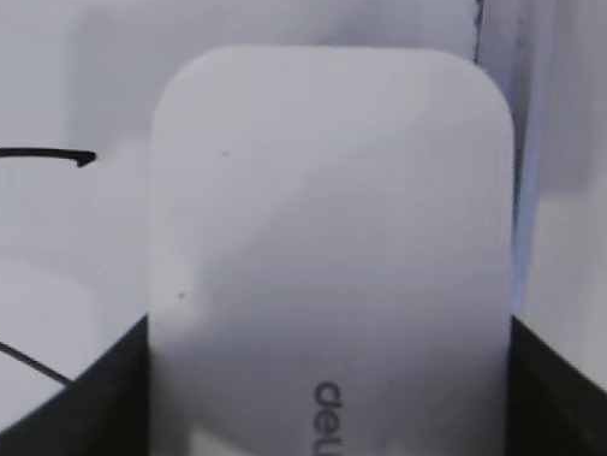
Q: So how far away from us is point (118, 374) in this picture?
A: Somewhere near 92 mm.
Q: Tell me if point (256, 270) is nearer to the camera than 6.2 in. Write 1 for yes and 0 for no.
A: 1
